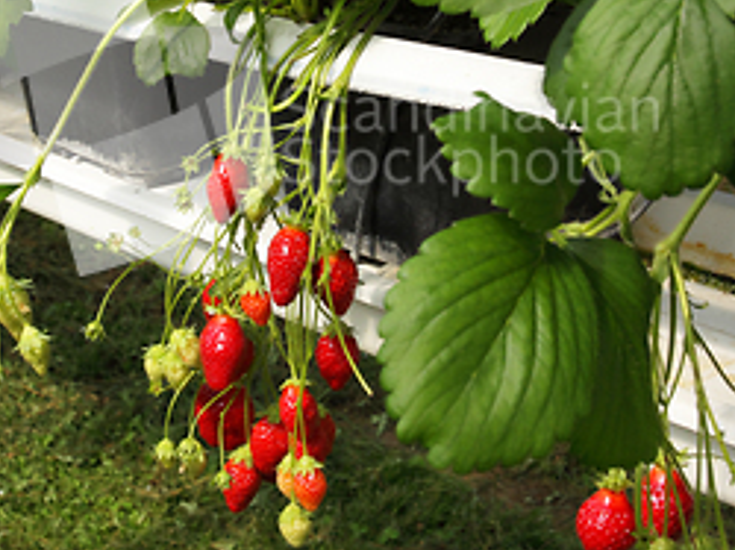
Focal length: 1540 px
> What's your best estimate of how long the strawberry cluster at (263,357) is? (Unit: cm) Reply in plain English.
Probably 16.9 cm.
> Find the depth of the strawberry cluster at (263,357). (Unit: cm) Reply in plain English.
72.1 cm or so.
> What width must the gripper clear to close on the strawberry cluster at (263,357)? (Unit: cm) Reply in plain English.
Roughly 9.5 cm.
